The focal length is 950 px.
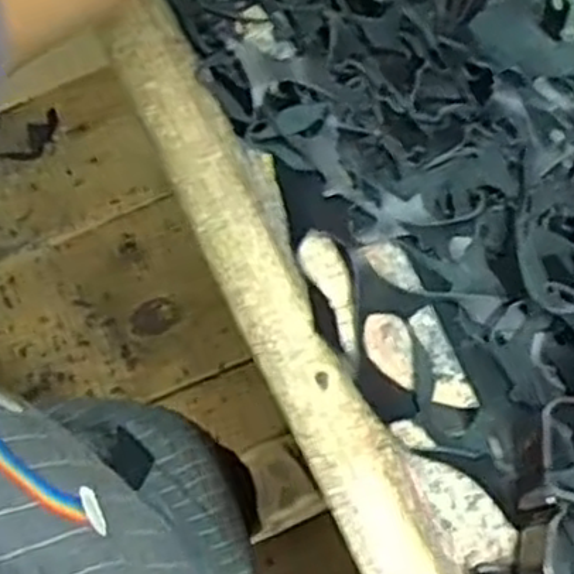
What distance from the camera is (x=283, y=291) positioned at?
456mm

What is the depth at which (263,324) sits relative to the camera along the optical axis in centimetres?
44.7

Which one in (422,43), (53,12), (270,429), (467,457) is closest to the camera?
(53,12)

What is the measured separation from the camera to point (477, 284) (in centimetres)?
48.2

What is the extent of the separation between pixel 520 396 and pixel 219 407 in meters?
0.91

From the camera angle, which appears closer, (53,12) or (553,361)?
(53,12)

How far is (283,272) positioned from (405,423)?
0.313ft

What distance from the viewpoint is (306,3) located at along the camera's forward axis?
0.50m

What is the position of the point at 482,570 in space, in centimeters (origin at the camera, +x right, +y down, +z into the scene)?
(9.4, 13.6, 44.9)

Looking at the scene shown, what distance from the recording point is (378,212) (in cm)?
48.4

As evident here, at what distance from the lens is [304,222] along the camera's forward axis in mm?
487

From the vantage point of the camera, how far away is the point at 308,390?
44.0 centimetres

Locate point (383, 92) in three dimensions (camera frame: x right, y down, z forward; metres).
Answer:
(0.050, -0.101, 0.499)

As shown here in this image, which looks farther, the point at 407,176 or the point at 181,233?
the point at 181,233

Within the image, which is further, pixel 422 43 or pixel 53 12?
pixel 422 43

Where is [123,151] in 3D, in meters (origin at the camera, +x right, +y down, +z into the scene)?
(-0.242, -0.200, 1.431)

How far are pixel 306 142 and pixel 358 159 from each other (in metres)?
0.03

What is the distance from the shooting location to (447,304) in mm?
480

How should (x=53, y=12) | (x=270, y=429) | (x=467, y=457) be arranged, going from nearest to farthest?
1. (x=53, y=12)
2. (x=467, y=457)
3. (x=270, y=429)

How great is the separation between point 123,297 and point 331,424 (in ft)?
3.20

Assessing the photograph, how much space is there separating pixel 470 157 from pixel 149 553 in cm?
27.1

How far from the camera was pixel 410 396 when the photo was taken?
0.47 m

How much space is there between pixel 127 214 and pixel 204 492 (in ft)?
2.67
